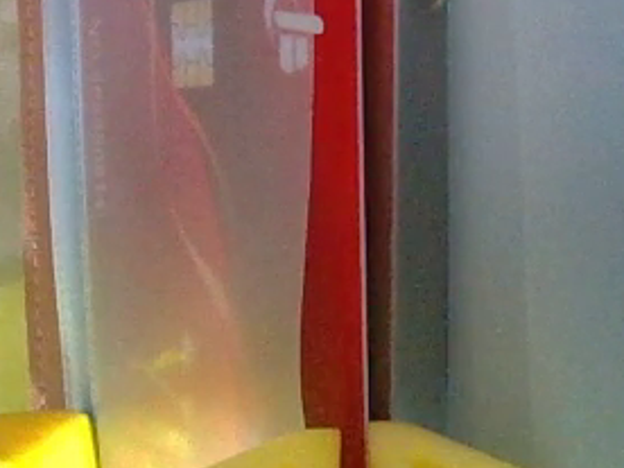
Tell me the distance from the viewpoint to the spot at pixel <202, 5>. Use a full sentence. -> From the lens, the spot at pixel <202, 5> is about 0.119 m away.
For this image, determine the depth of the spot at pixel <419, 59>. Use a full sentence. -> Looking through the camera, the spot at pixel <419, 59> is about 0.102 m away.
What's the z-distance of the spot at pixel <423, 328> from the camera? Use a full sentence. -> The spot at pixel <423, 328> has a depth from the camera of 0.104 m.
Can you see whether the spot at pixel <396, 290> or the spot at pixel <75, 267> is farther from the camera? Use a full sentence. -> Checking the spot at pixel <396, 290> against the spot at pixel <75, 267>, the farther from the camera turns out to be the spot at pixel <75, 267>.
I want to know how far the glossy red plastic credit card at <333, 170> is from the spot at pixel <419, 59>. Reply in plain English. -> Straight-line distance, the glossy red plastic credit card at <333, 170> to the spot at pixel <419, 59>: 0.016 m.
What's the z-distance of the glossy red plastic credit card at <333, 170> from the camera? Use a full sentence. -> The range from the camera to the glossy red plastic credit card at <333, 170> is 0.101 m.
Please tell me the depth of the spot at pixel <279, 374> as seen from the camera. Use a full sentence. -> From the viewpoint of this photo, the spot at pixel <279, 374> is 0.116 m away.
